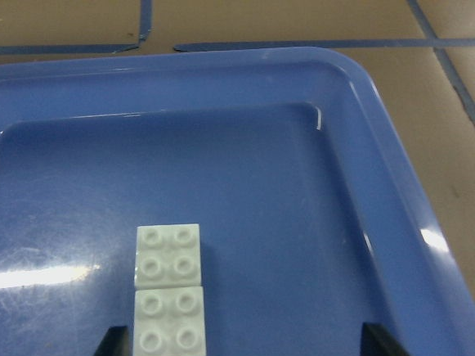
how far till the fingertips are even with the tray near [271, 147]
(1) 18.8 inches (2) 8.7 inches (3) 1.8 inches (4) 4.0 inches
4
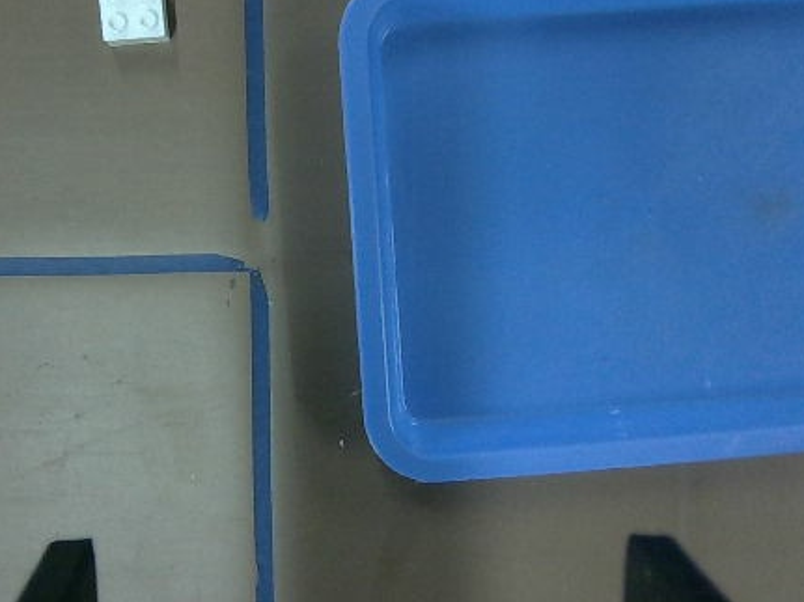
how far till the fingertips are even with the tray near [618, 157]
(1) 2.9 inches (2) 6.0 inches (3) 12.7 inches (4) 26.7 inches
3
